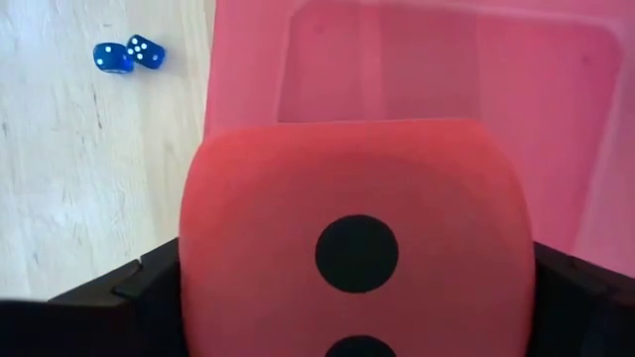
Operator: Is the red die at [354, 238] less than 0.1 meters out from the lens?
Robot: yes
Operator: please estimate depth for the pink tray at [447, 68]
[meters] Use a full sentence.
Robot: The range from the camera to the pink tray at [447, 68] is 0.164 meters.
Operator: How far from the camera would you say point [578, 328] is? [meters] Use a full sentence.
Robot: In camera coordinates, point [578, 328] has a depth of 0.063 meters.
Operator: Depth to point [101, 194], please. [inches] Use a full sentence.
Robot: The z-distance from the camera to point [101, 194] is 7.7 inches.
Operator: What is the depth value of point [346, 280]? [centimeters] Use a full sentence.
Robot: Point [346, 280] sits 6.3 centimeters from the camera.
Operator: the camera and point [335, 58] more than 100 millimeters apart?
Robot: yes
